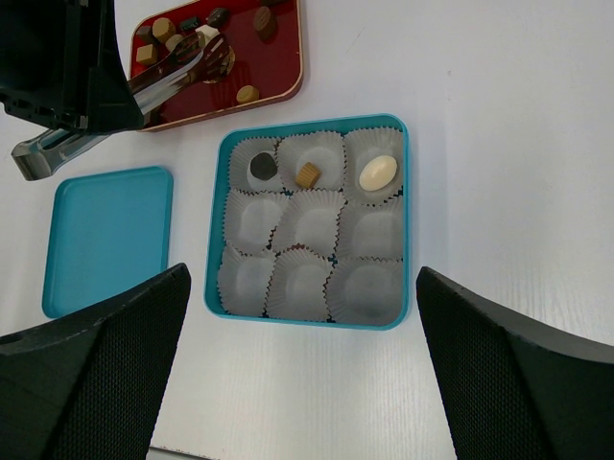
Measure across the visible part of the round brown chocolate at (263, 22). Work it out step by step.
Real size ≈ 2.8 cm
Edges: (254, 28), (275, 17)
Size in the image = √((275 − 254)² + (28 − 17)²) = 24 px
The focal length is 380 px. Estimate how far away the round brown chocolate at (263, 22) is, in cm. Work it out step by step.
Depth = focal length × real size ÷ size in the image = 380 × 2.8 ÷ 24 = 44.3 cm
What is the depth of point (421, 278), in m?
0.146
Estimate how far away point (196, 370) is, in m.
0.399
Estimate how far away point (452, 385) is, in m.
0.113
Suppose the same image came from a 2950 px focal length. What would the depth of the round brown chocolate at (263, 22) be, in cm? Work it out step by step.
Depth = focal length × real size ÷ size in the image = 2950 × 2.8 ÷ 24 = 344.2 cm
